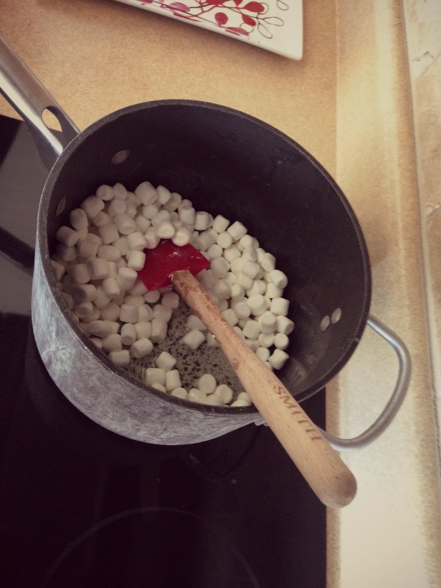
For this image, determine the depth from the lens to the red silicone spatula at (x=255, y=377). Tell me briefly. 38.9 centimetres or so.
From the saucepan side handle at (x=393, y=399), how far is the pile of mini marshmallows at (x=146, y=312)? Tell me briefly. 18.1 centimetres or so.
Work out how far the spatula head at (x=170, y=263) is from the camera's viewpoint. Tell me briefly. Estimated at 49.7 centimetres.
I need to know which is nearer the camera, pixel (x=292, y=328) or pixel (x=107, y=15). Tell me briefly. Should be pixel (x=292, y=328).
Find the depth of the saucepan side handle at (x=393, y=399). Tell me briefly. Roughly 44.4 centimetres.
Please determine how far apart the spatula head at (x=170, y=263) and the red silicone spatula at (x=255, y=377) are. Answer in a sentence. The distance is about 13.9 centimetres.
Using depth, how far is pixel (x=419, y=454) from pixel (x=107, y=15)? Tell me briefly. Estimated: 44.3 centimetres.
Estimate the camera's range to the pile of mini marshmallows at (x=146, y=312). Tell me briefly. About 50.4 centimetres from the camera.
